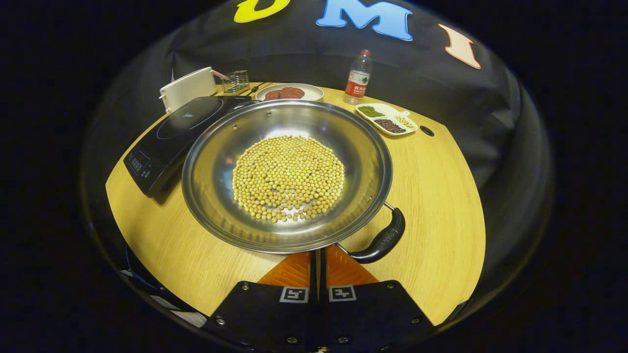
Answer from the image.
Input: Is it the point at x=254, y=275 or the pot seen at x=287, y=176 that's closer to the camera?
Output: point at x=254, y=275
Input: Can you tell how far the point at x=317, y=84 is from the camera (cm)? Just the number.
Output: 51.0
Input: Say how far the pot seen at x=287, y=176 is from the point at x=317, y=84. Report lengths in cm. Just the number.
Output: 52.2
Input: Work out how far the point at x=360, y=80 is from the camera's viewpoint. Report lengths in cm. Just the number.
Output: 34.3
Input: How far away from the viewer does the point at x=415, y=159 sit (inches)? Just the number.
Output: 11.5
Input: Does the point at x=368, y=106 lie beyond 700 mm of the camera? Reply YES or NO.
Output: NO
